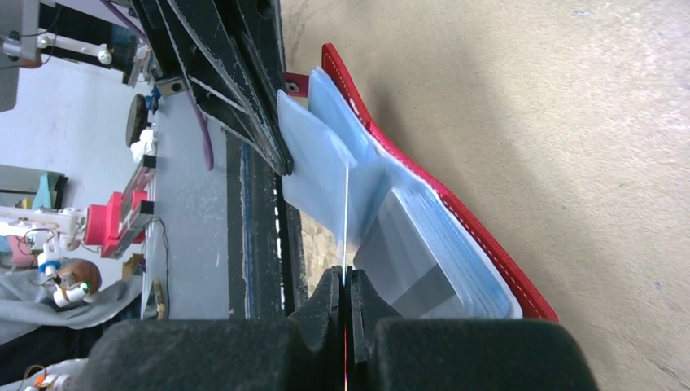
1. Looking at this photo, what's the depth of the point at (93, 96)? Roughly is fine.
100in
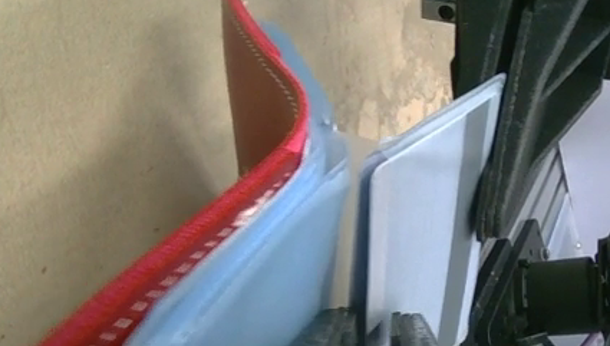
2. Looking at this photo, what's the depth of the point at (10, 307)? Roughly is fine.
6in
